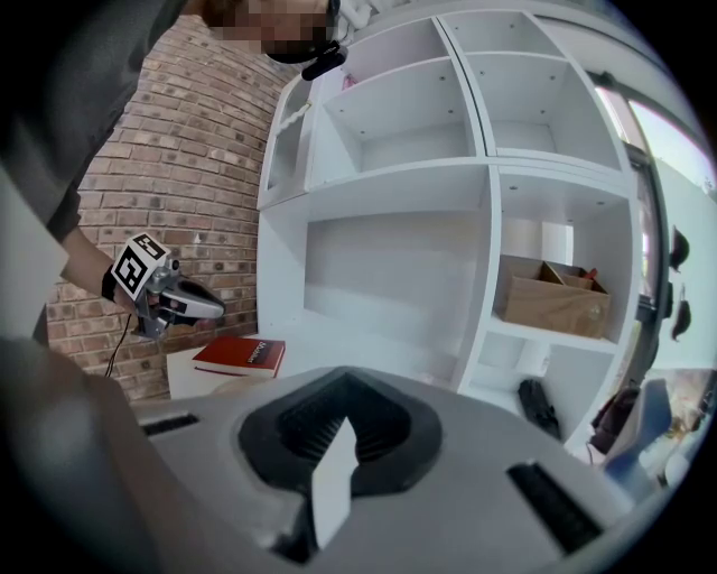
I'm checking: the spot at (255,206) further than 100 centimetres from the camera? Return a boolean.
False
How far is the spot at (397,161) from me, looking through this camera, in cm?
Around 50.4 centimetres.
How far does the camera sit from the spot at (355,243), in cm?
Around 72.0 centimetres.
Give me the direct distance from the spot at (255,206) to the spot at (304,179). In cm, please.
Around 42.1 centimetres.
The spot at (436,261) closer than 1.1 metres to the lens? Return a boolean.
True
